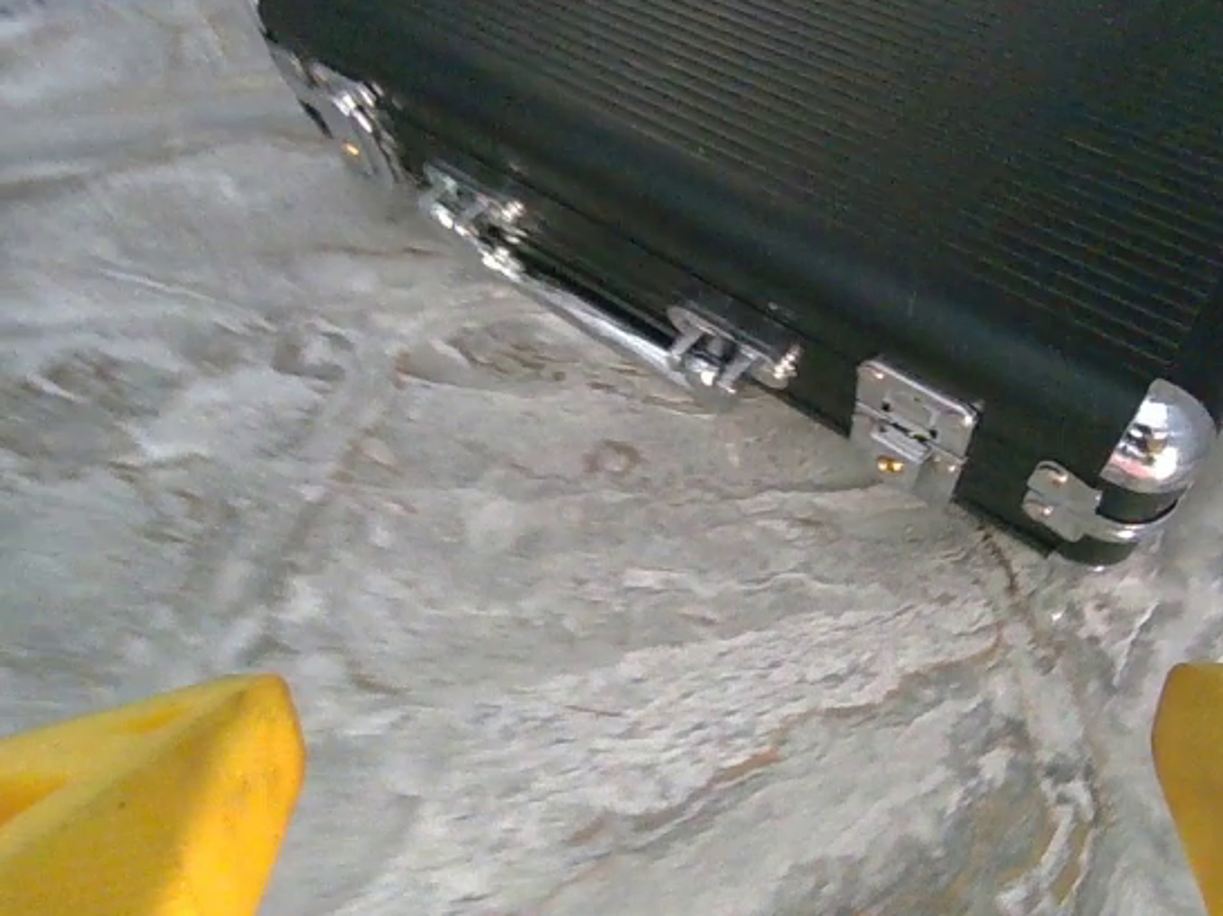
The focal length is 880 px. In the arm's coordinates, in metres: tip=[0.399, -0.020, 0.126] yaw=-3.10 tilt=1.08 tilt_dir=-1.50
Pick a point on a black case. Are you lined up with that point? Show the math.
Black case: at (897, 113)
Where the gripper would land if lowered straight down: (766, 866)
Offset right in the image ≈ 0.040 m
Offset up in the image ≈ 0.148 m
Image right, in the arm's axes = (cos(yaw), sin(yaw)) = (cos(-3.10), sin(-3.10)) = (-0.999, -0.042)
Image up, in the arm's axes = (-sin(yaw), cos(yaw)) = (0.042, -0.999)
Move = offset right × image right + offset up × image up = 0.040 × (-0.999, -0.042) + 0.148 × (0.042, -0.999) = (-0.034, -0.150) m
Target = tip + move = (0.399, -0.020) + (-0.034, -0.150) = (0.365, -0.170) m
Length of the move = √((-0.034)² + (-0.150)²) = 0.154 m
Lined up (within 0.02 m)? 0.154 ≥ 0.02, so no
